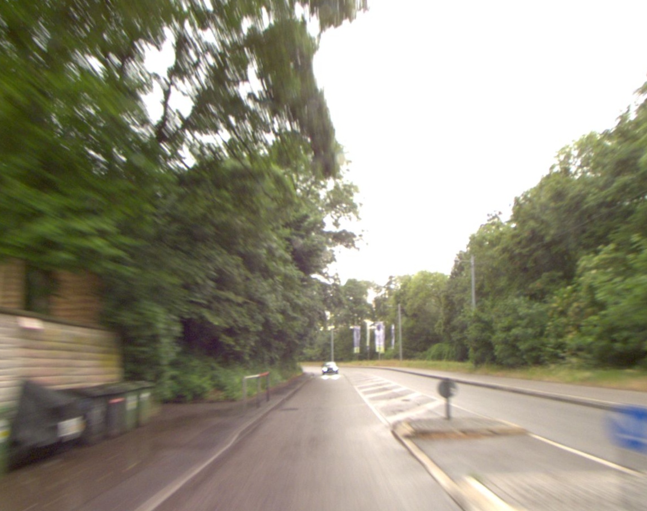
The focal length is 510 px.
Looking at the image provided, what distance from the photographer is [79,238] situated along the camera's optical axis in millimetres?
8954

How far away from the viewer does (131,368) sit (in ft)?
41.1

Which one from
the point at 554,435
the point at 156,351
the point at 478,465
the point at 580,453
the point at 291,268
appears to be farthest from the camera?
the point at 291,268

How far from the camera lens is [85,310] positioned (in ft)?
39.1

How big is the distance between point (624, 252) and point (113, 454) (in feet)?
90.4

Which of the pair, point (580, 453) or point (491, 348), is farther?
point (491, 348)

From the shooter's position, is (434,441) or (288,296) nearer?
(434,441)

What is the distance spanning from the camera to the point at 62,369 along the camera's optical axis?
8.99 metres

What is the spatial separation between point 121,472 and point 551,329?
25.4 metres

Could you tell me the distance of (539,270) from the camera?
102 ft

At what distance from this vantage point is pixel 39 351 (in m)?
8.30

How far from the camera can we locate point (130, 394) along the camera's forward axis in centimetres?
1012

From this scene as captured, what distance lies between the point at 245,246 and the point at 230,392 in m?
6.67

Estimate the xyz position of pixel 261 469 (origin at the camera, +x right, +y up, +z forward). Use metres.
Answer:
(-0.99, -3.34, 7.53)

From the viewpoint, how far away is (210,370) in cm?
1997

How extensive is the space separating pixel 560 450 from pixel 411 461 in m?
2.89

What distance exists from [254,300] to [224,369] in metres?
3.84

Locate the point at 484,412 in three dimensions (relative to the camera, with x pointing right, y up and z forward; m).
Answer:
(4.88, -4.78, 15.19)

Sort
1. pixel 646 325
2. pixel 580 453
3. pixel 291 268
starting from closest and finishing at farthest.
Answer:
pixel 580 453
pixel 646 325
pixel 291 268

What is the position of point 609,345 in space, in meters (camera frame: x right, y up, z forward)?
(11.90, -3.84, 21.60)

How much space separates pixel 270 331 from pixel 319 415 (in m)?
16.0

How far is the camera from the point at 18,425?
21.7 ft

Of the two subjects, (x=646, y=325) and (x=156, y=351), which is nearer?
(x=156, y=351)
